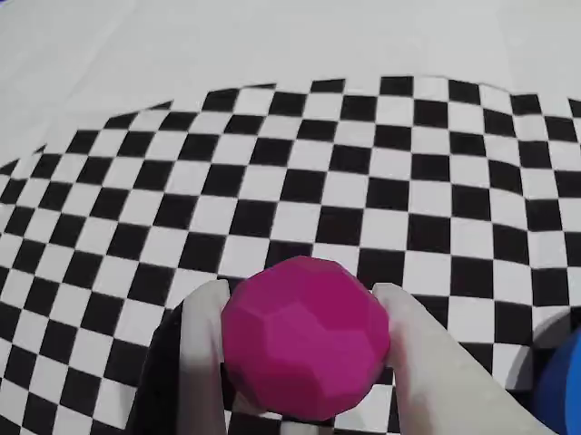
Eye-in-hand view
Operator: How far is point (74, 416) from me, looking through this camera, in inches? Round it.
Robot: 7 in
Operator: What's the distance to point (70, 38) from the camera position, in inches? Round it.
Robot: 13 in
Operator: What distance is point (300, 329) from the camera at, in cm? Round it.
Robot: 9 cm
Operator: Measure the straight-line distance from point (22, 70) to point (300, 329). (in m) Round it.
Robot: 0.37 m
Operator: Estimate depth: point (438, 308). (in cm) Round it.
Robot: 20 cm
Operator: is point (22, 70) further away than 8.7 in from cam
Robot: yep
